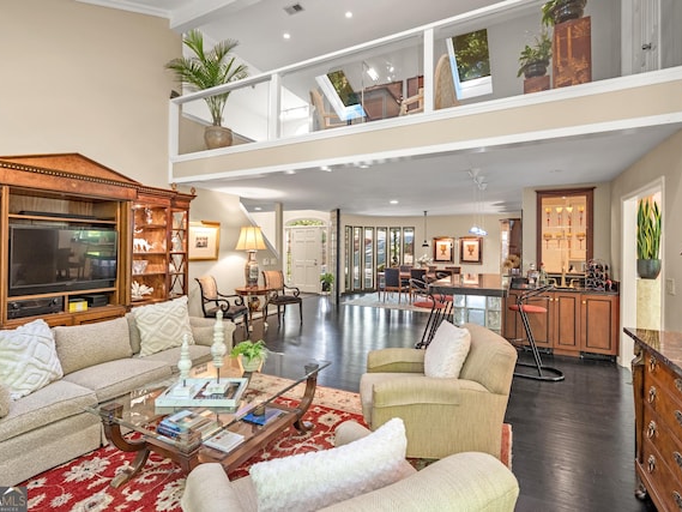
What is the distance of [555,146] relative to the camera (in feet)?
11.7

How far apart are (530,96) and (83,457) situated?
442 cm

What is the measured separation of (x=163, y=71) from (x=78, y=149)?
1810 millimetres

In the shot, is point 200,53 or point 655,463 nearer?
point 655,463

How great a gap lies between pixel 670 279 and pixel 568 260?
266 centimetres

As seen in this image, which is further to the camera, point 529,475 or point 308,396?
point 308,396

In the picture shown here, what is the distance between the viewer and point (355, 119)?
454cm

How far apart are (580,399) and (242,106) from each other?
23.0 ft

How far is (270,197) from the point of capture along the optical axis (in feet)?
23.0

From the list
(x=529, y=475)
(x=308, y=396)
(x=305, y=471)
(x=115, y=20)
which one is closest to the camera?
(x=305, y=471)

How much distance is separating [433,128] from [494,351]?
2.25 m

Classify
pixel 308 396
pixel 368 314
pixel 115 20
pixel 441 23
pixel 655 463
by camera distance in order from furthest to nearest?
pixel 368 314, pixel 115 20, pixel 441 23, pixel 308 396, pixel 655 463

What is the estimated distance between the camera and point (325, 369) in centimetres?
429

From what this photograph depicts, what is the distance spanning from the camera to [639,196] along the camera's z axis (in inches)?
160

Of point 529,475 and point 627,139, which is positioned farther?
point 627,139

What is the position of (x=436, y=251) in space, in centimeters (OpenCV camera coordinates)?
(313, -16, 1200)

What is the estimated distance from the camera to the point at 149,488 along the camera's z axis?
7.01ft

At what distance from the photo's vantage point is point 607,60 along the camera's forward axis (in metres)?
3.95

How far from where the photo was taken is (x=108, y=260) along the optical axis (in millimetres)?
4412

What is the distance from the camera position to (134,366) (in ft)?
9.87

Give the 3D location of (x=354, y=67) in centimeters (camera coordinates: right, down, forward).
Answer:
(17, -245, 474)

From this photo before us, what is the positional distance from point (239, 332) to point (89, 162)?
3.29 m

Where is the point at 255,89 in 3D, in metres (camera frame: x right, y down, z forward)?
(-1.69, -3.30, 7.19)
